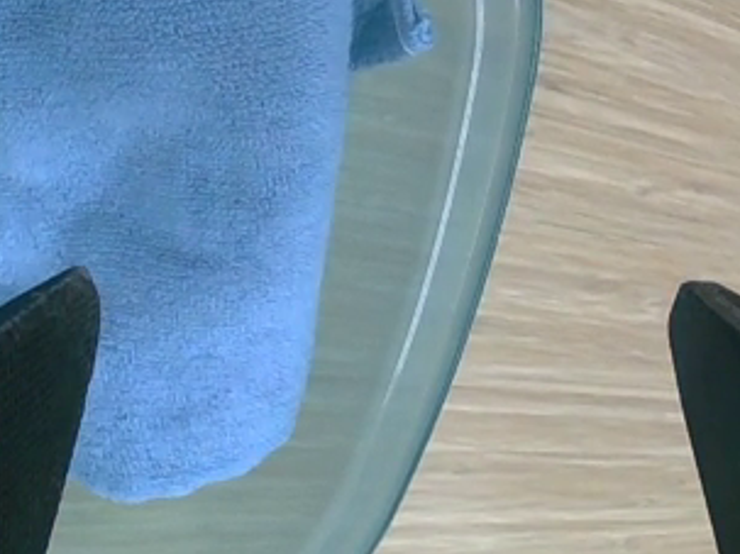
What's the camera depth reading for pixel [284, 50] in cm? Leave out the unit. 20.1
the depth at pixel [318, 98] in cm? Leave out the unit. 21.0
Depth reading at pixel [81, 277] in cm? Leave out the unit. 14.5
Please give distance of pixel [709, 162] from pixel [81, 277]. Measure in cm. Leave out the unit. 28.1
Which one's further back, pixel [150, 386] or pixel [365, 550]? pixel [365, 550]
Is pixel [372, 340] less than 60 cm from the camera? Yes.
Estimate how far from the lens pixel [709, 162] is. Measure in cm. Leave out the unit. 36.2
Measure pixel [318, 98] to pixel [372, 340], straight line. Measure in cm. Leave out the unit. 13.7
